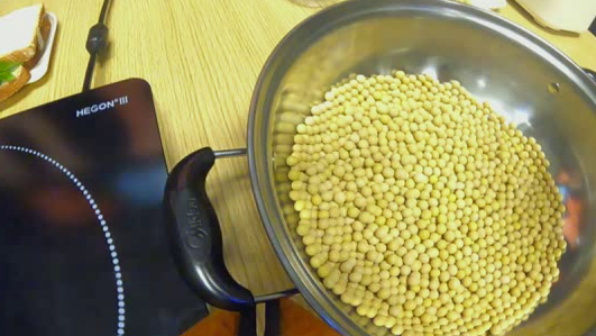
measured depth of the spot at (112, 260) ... 13.5 centimetres
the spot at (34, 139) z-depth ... 15.9 centimetres
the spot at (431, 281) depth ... 16.5 centimetres
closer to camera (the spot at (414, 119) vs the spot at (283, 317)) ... The spot at (283, 317)
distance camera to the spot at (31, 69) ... 22.7 centimetres
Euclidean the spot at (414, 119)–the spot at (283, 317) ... 15.6 centimetres
